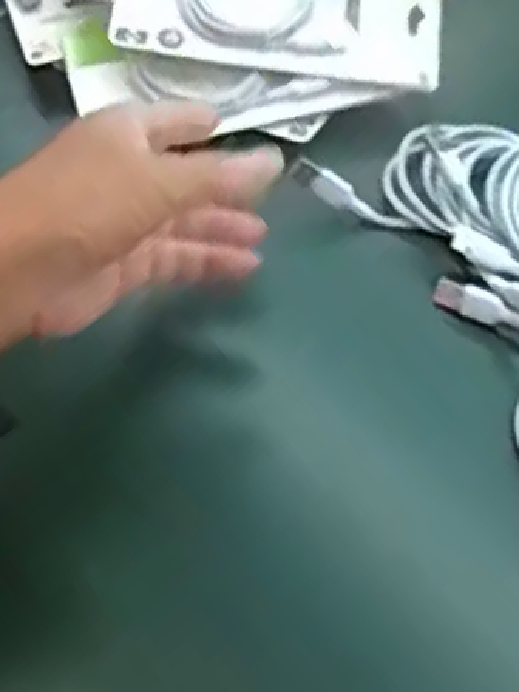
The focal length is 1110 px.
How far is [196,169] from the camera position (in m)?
0.439

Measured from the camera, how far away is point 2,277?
0.409 metres

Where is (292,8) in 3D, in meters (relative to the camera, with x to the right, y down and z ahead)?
(0.017, -0.182, 0.601)

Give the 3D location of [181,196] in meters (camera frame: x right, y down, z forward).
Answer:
(-0.031, -0.059, 0.437)

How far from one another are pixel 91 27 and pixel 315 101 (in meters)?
0.143

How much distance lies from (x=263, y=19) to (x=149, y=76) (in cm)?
6.9

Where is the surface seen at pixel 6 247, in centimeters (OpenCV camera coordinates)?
(-9.4, -3.6, 40.9)

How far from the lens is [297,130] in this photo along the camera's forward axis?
0.606m

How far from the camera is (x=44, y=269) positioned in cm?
41.9

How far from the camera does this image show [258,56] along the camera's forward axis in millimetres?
594

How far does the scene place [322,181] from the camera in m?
0.569

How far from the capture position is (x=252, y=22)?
23.80 inches

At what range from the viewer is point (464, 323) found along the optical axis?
54.7cm

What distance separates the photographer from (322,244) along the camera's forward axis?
1.915 feet
